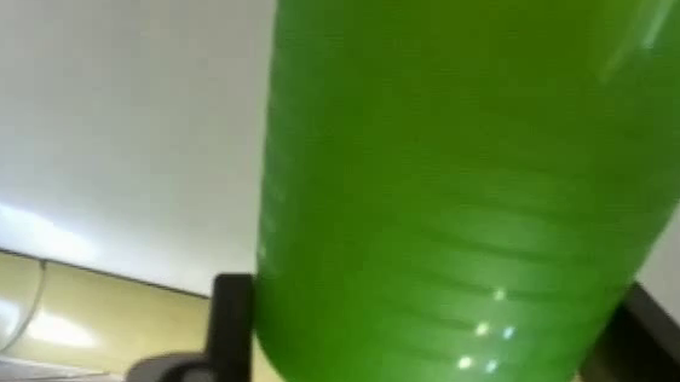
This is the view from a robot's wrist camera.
Can you estimate how far the surface at (491, 59) is from the green cup at pixel (514, 102)? Answer: about 0.5 centimeters
distance from the surface at (369, 343) to the surface at (547, 376)? Answer: about 2.5 centimeters
dist the surface at (598, 106) to the surface at (218, 329)? Answer: about 7.0 centimeters
Going by depth from the camera, is the green cup at pixel (514, 102) the nearer one relative to the surface at (547, 376)? Answer: yep
How far is it from the surface at (595, 106) over to the surface at (232, 225)? Answer: about 13.0 centimeters
Depth of the surface at (218, 329) minus depth of the surface at (595, 106)? Answer: about 4.5 centimeters
Figure out whether the surface at (232, 225) or the surface at (491, 59) is nearer the camera. Answer: the surface at (491, 59)
i need the depth for the surface at (598, 106) Answer: about 9.3 centimeters
